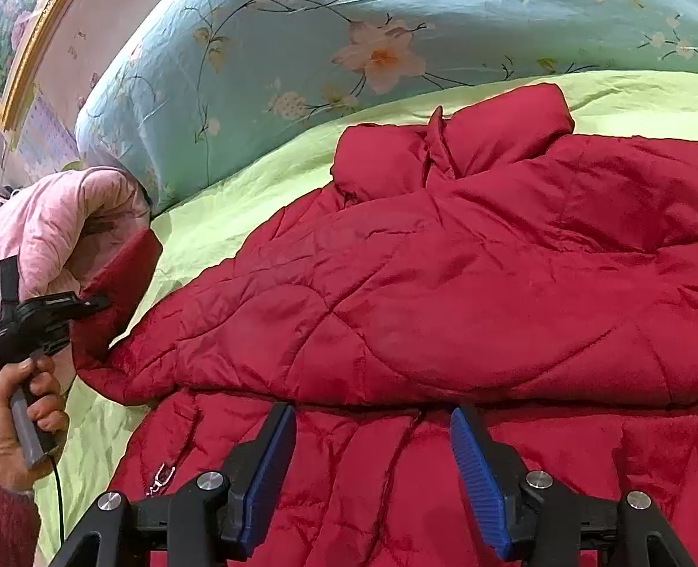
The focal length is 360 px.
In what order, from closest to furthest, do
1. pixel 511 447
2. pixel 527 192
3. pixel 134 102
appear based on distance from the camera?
pixel 511 447, pixel 527 192, pixel 134 102

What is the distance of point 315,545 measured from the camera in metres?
0.14

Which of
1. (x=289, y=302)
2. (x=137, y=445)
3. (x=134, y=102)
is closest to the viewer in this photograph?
(x=289, y=302)

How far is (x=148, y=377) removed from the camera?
0.30 metres

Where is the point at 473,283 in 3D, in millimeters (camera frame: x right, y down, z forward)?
(63, -1, 175)

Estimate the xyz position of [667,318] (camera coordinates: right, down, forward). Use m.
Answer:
(0.143, 0.012, 0.115)

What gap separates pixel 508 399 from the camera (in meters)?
0.14

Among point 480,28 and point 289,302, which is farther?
point 480,28

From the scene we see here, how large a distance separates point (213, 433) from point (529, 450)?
0.21m

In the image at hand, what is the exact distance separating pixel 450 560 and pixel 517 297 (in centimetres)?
12.4

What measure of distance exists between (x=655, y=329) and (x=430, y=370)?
0.11 metres

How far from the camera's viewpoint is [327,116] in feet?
1.53

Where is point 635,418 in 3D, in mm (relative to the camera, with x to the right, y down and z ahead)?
(115, 52, 104)

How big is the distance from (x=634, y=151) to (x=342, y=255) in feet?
0.63

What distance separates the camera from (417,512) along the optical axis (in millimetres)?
133

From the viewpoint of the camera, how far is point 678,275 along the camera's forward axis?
12.9 cm

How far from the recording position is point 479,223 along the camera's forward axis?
0.21 m

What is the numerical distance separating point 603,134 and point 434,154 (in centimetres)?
18.1

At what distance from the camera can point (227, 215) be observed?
52.9 centimetres

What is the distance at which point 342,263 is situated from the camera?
0.22m

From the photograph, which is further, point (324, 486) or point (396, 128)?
point (396, 128)

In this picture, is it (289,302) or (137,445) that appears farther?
(137,445)

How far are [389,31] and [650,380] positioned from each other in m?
0.42
